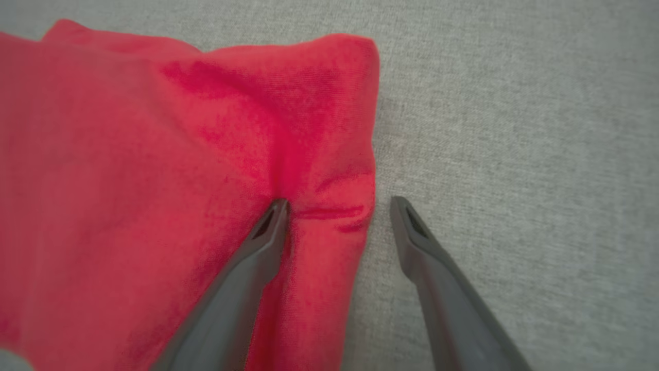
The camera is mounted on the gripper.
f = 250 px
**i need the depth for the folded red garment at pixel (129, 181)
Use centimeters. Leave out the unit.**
10.8

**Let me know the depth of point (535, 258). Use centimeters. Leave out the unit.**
9.0

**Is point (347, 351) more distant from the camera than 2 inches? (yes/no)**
Yes.

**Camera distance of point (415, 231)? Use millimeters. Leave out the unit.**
85

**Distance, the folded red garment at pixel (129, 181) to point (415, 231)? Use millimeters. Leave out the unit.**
118

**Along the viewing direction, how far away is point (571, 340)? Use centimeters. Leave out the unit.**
8.1

